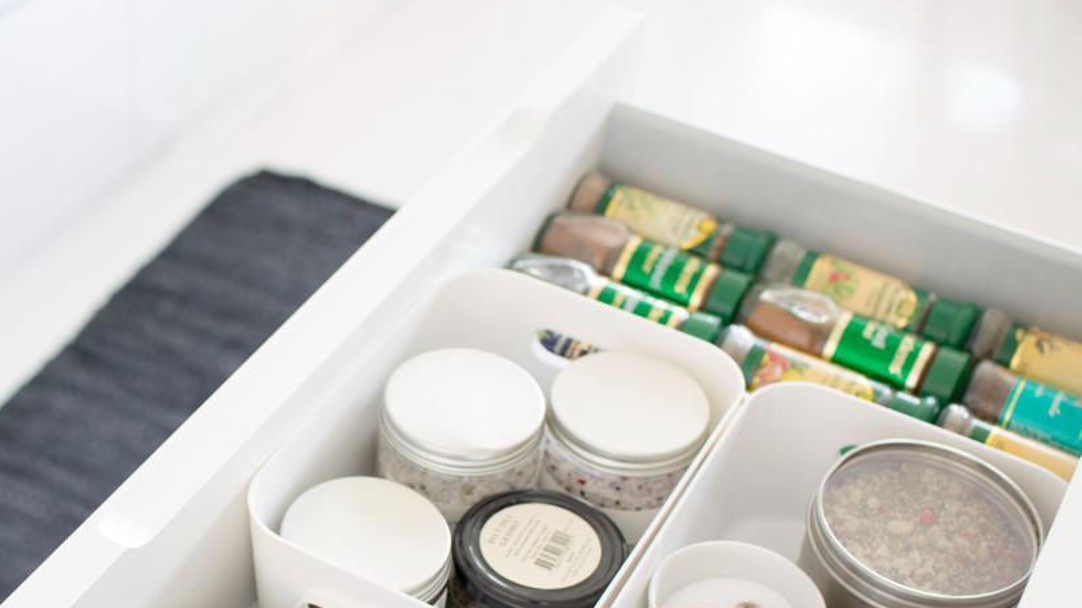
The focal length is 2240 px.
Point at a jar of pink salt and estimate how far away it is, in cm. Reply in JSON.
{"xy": [921, 546], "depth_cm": 96.6}
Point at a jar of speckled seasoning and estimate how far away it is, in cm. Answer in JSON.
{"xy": [623, 434], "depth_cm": 100.4}
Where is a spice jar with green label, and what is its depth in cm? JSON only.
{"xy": [854, 340], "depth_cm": 111.3}
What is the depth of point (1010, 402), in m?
1.073
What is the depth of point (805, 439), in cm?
103.5
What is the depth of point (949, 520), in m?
0.976
